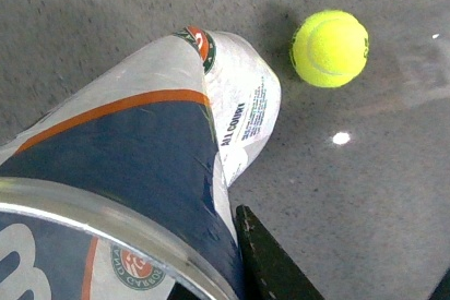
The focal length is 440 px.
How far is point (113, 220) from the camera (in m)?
0.07
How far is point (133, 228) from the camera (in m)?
0.07
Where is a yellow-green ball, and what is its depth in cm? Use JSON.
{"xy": [330, 44], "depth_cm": 36.2}
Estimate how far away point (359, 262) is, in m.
0.42
